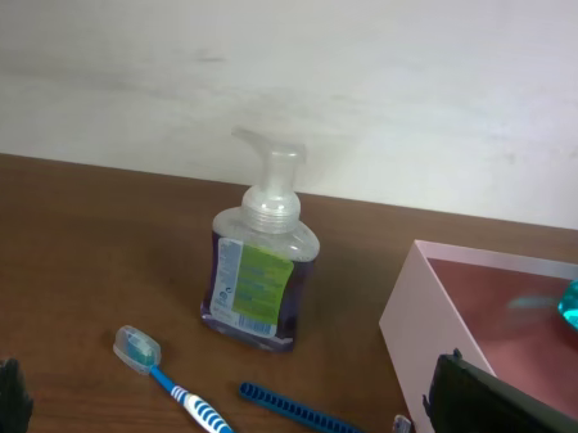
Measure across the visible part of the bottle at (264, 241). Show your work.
Actual span: about 7.5 cm
Endpoints: (214, 229), (316, 254)
Span in pixels = sqrt((316 - 214)^2 + (254 - 229)^2) = 105 px
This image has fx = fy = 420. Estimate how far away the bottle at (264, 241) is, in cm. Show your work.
Depth = focal length * actual span / span in pixels = 420 * 7.5 / 105 = 30.0 cm
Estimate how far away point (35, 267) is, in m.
0.394
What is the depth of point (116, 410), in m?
0.274
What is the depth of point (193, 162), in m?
0.619
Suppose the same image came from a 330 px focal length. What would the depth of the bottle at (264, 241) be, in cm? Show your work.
Depth = focal length * actual span / span in pixels = 330 * 7.5 / 105 = 23.6 cm
